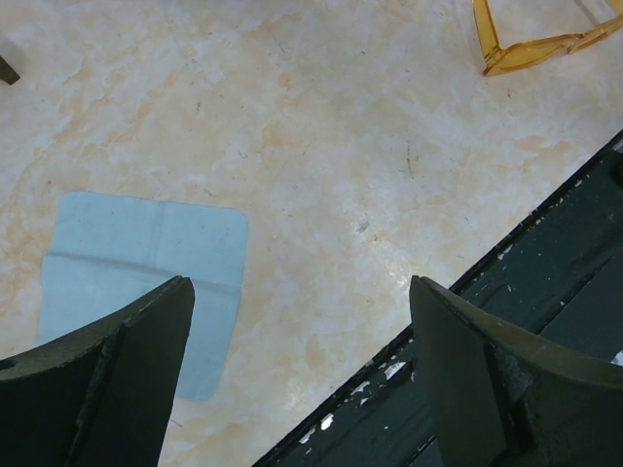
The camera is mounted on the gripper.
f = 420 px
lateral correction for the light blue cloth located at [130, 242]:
left
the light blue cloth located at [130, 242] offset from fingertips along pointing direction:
106 millimeters
